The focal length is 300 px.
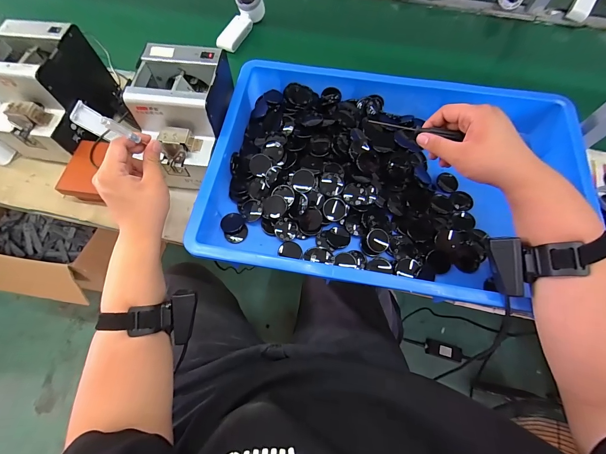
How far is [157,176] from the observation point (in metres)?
0.40

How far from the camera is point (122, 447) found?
281mm

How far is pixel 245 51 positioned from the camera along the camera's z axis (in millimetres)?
719

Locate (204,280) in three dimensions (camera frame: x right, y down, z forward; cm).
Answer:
(-24.2, 13.1, 71.3)

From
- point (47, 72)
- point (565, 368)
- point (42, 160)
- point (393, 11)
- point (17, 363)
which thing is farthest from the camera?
point (17, 363)

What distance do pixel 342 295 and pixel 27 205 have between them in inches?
23.99

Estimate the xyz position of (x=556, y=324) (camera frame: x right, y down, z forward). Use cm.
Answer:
(28.0, 10.8, 33.4)

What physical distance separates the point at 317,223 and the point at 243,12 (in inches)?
22.55

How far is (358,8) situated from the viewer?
0.84m

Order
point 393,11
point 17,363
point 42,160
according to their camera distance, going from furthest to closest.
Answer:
point 17,363 > point 393,11 > point 42,160

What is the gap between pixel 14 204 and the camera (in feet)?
1.66

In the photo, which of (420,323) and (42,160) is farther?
(420,323)

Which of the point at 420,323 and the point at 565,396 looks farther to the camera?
the point at 420,323

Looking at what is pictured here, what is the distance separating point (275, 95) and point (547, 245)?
1.604ft

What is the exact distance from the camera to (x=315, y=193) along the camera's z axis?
47.9cm

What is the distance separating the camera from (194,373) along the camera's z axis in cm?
48.9

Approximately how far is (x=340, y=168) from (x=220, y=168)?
0.19 metres

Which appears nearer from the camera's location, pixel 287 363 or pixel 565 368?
pixel 565 368

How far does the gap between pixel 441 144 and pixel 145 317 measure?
1.433 ft

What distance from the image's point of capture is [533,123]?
56.6 centimetres

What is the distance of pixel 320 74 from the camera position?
543 millimetres

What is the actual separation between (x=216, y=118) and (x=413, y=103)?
0.38m

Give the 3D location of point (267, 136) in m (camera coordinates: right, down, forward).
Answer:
(-0.063, -0.157, 0.517)
